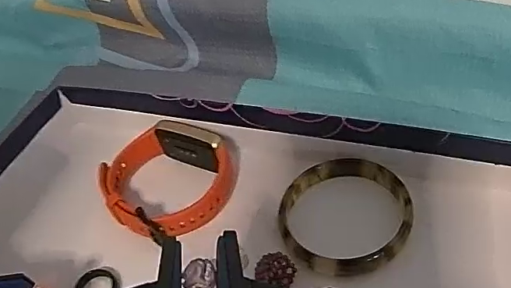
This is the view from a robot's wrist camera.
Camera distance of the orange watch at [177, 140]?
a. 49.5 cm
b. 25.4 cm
b.
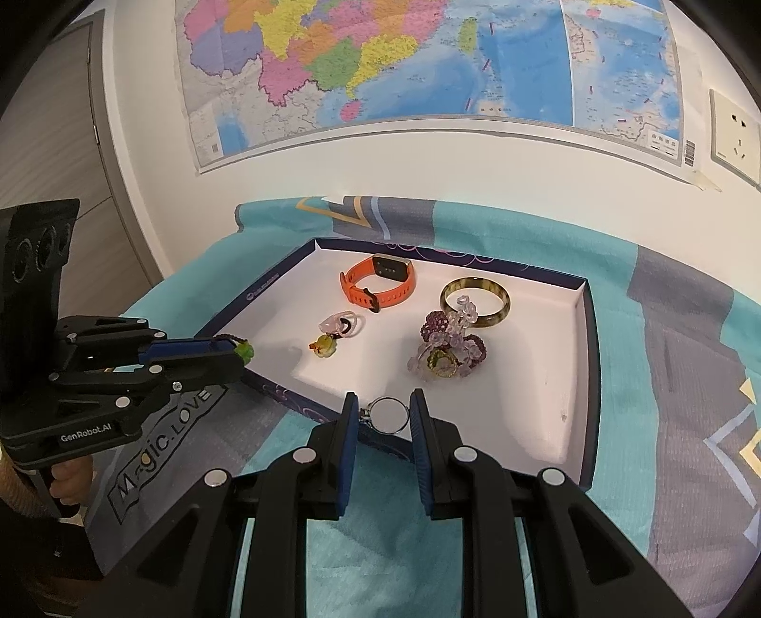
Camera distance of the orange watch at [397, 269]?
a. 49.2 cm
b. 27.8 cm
b.
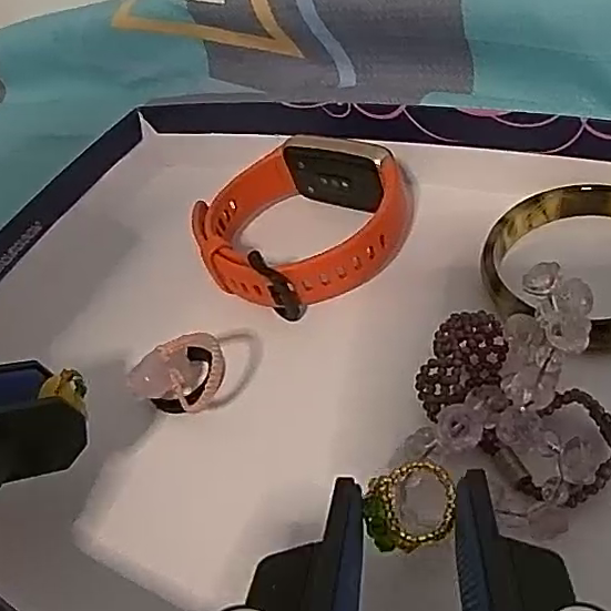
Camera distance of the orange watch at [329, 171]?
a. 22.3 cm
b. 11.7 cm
a.
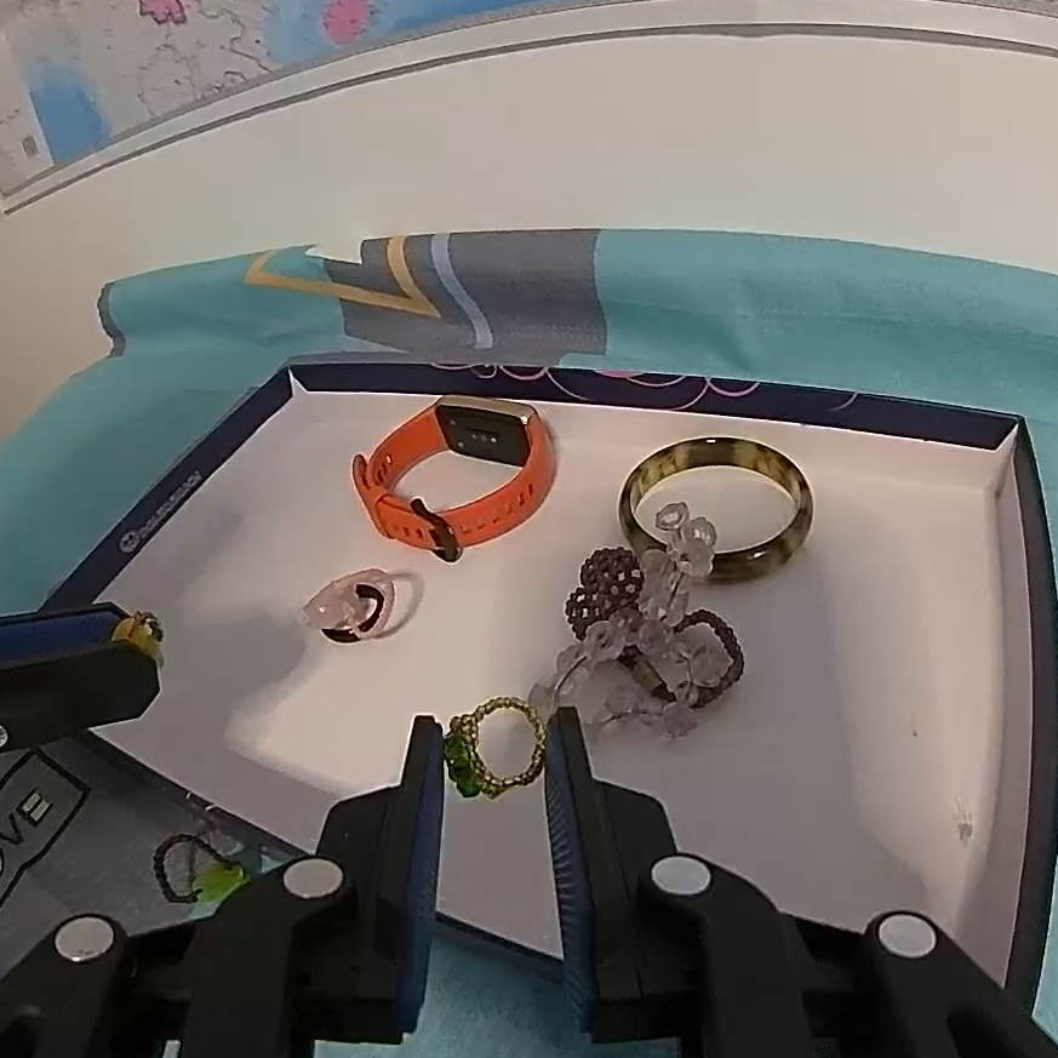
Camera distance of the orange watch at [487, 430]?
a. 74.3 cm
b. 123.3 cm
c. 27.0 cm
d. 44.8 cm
c.
